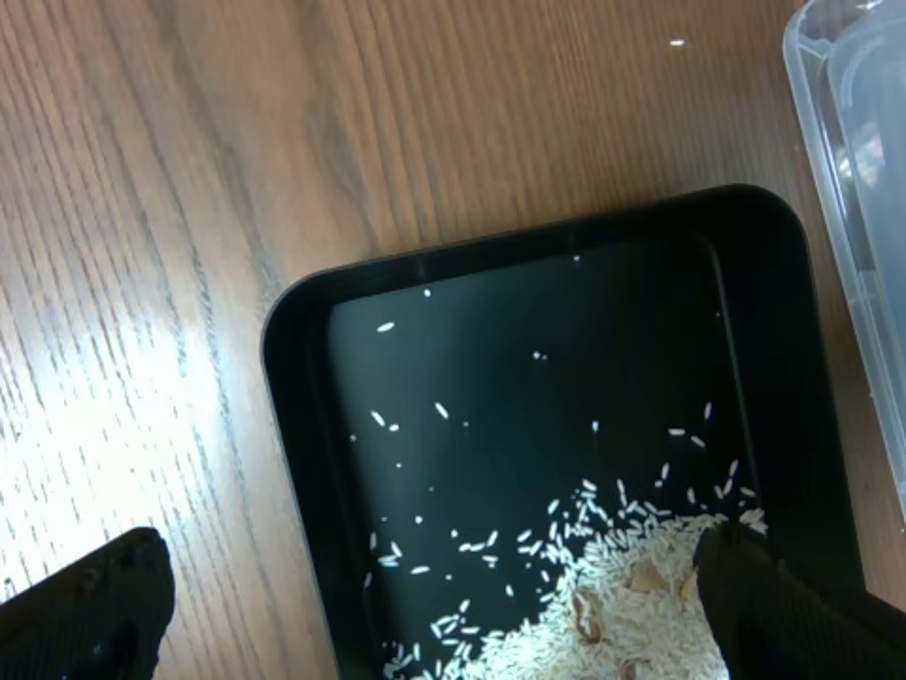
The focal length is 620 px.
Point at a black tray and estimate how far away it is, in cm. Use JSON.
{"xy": [659, 299], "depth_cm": 24.2}
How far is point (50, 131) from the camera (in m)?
0.22
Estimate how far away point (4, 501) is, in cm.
22.6
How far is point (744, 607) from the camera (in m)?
0.08
